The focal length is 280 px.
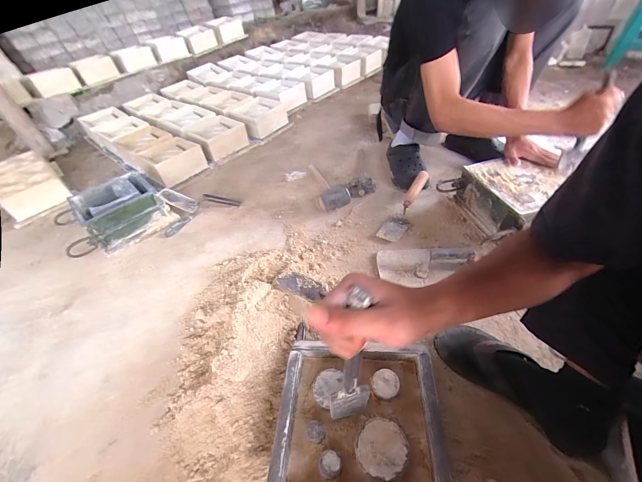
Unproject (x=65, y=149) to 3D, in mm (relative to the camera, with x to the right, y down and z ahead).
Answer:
(-1194, -426, 1320)

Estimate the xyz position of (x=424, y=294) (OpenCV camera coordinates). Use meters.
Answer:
(0.097, 0.050, 0.264)

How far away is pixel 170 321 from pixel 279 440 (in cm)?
44.4

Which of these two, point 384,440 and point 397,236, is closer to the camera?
point 384,440

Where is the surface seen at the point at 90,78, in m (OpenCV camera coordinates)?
(-1.193, -0.841, 1.461)

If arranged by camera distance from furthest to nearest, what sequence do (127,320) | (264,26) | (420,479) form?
(264,26), (127,320), (420,479)

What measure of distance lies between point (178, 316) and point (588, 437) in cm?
83.0

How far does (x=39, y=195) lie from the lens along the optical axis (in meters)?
1.03

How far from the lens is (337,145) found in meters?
1.22

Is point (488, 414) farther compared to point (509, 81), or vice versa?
point (509, 81)

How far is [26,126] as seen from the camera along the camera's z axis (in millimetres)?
1241

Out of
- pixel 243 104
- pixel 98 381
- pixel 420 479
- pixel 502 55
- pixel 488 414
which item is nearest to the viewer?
pixel 420 479

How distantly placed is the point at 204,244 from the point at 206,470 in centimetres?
56.8

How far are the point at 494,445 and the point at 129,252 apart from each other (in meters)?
1.01

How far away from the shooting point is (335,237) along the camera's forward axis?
0.87m

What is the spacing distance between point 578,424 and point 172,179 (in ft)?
4.21

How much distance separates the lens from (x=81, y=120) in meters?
1.35

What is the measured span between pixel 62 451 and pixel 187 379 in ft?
0.79

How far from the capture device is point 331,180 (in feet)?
3.55

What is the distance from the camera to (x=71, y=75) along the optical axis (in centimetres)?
131.6

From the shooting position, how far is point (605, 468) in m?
0.44

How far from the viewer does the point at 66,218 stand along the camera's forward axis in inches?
35.34

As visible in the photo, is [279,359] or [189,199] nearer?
[279,359]
